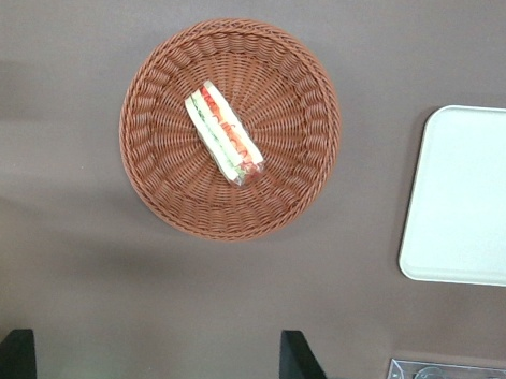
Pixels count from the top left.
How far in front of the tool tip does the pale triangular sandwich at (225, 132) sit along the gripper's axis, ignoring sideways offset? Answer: 37 centimeters.
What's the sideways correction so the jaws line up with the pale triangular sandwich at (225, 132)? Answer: 5 centimeters to the right, more or less.
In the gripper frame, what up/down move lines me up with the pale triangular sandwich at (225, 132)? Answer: Go 8 centimeters up.
